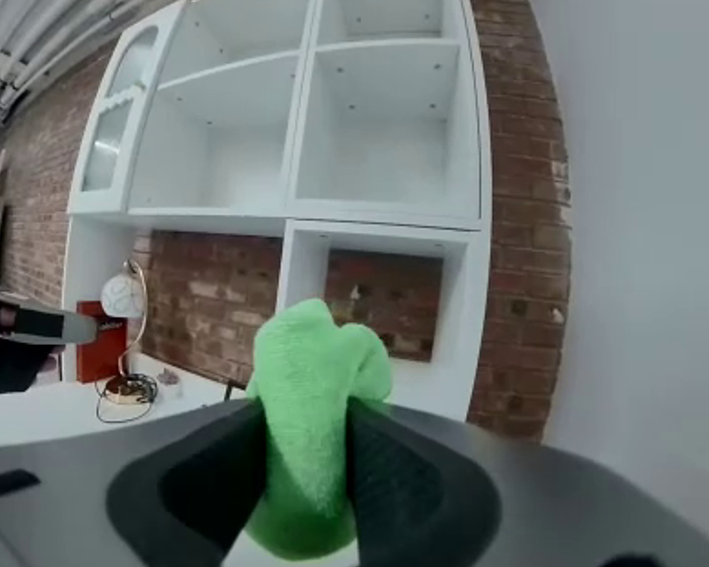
### Distance of pixel <163, 412> from the lens? (in inches)
23.7 inches

### What depth would a depth sensor at the camera report for the cloth near <312, 418>? (in inches)
3.6 inches

### Pixel <221, 288> and the cloth near <312, 418>: distance? (in inches)
31.0 inches

### How far is pixel <429, 103> from me, looking through this camera? (in inches)
21.3 inches

### Which has more distance from the camera: pixel <223, 440> or pixel <500, 369>?
pixel <500, 369>

### Please give distance of pixel <113, 237> from pixel <429, 103>. (in inches)
38.8 inches

### how far away is pixel <163, 412> from pixel <462, 398>
(in inches)
28.4 inches

